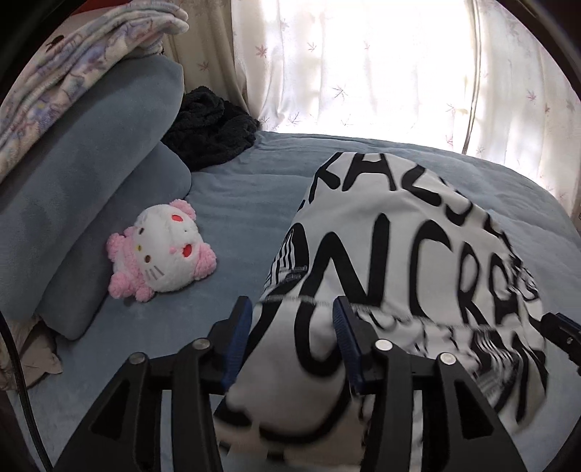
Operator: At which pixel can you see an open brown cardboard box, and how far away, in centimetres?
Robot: Not in this picture.
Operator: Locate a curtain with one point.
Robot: x=362, y=65
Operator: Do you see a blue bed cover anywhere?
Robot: Yes.
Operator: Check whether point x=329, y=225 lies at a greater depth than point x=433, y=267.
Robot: Yes.
